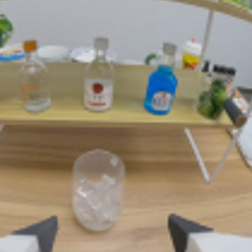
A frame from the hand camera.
how far away is the red label near x=97, y=87 from the green fruit near x=212, y=102
A rough figure will do. Answer: 0.17 m
Can you tell if the orange cap near x=29, y=47 is closer to the camera than the green fruit near x=212, y=102? Yes or no? Answer: Yes
How far does the red label near x=97, y=87 lie from the point of view of this shot? A rough figure will do. Answer: 0.26 m
